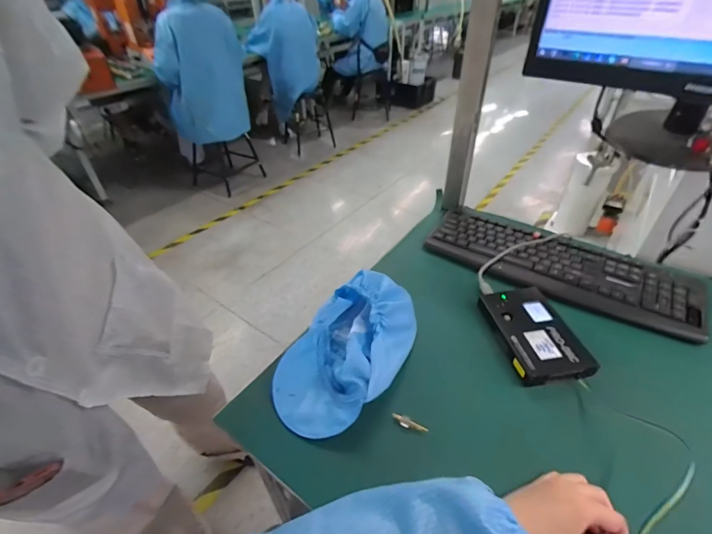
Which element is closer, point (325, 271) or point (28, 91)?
point (28, 91)

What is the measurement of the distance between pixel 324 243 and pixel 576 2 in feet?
5.305

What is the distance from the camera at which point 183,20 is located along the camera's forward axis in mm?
1601

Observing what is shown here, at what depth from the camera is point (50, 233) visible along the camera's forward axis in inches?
13.77

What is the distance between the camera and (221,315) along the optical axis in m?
1.540

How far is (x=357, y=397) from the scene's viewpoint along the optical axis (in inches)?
17.00

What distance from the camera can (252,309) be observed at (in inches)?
62.30

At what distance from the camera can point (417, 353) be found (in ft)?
1.706

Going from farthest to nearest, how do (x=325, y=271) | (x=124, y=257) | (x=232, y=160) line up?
(x=232, y=160)
(x=325, y=271)
(x=124, y=257)

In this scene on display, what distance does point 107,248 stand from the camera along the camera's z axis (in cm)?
49.1

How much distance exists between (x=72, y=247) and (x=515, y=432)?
0.554 meters

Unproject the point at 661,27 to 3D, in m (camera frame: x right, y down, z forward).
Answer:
(0.363, -0.285, 0.435)

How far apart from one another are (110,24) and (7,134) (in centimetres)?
241.4

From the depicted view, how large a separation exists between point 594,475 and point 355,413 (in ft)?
0.889

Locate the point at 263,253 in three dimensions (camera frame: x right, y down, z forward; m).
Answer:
(-0.470, -0.069, 1.867)

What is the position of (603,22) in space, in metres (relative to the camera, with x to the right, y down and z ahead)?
(0.315, -0.311, 0.464)

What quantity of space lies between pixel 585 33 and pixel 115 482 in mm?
961

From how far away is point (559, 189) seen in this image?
7.608ft

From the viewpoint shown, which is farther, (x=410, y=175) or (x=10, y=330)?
(x=410, y=175)

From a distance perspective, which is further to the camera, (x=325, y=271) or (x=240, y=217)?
(x=240, y=217)

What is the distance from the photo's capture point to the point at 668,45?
1.466 ft

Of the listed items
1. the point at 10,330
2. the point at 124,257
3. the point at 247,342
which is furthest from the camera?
the point at 247,342

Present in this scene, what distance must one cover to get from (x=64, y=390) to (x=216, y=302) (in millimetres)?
1185
